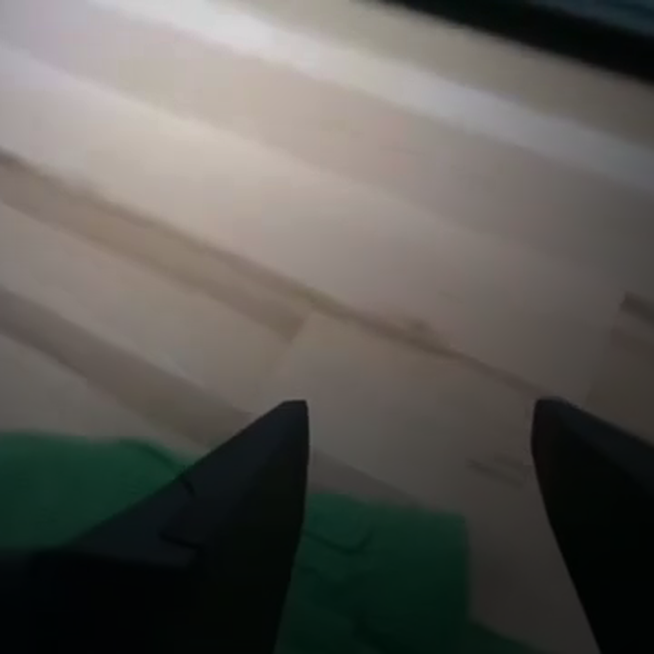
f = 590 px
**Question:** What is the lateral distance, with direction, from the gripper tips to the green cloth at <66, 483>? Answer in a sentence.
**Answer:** With respect to the gripper tips, the lateral displacement of the green cloth at <66, 483> is 0.075 meters left.

